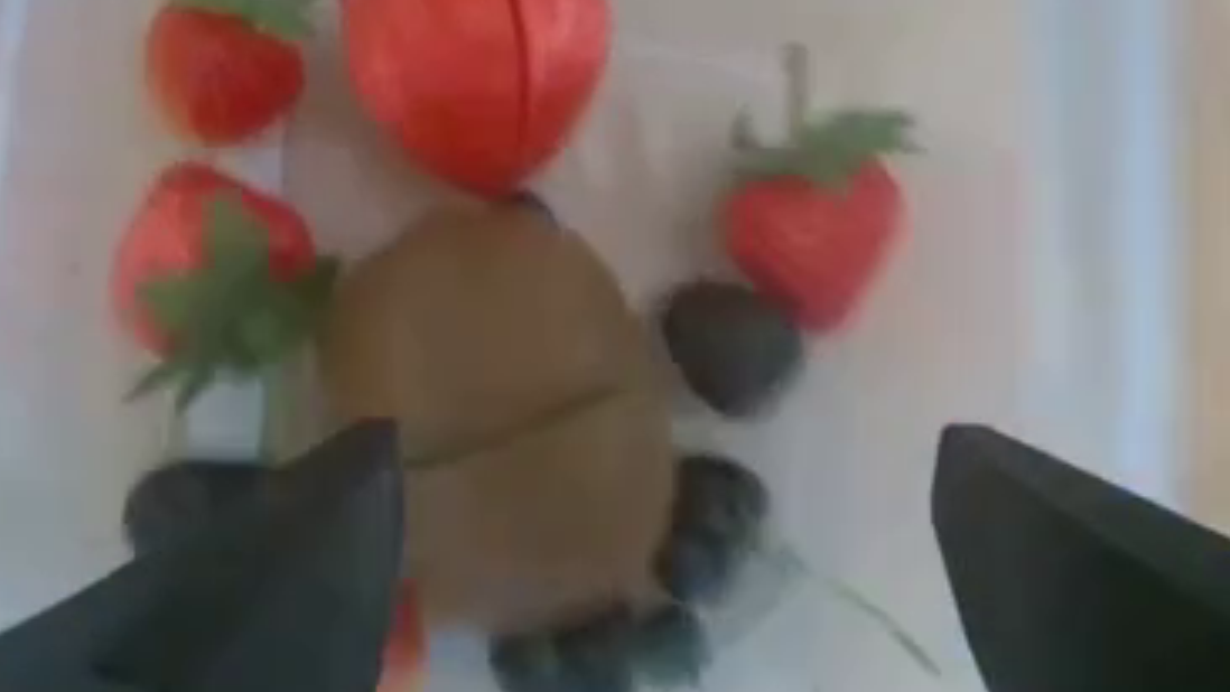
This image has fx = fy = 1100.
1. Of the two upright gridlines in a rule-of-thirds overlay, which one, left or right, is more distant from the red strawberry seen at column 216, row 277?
right
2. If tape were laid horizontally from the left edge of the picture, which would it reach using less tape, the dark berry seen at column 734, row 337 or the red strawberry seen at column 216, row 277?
the red strawberry
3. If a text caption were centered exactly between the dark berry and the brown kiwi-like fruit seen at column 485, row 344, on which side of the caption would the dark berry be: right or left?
right
